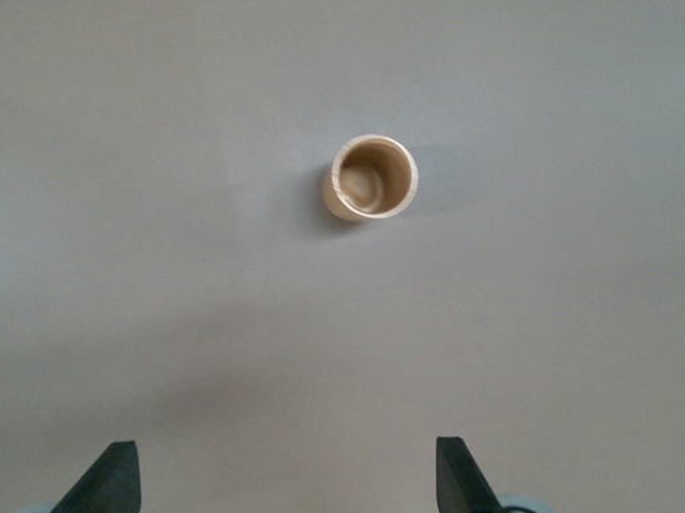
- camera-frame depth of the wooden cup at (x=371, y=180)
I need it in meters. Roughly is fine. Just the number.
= 0.60
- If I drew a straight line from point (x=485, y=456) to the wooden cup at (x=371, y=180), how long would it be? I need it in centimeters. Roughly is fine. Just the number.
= 39
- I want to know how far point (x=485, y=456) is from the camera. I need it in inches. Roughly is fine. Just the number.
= 26
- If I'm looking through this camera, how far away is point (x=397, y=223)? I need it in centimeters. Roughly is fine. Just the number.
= 62
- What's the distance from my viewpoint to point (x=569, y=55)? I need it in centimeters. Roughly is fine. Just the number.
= 63
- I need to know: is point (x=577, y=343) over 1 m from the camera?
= nope
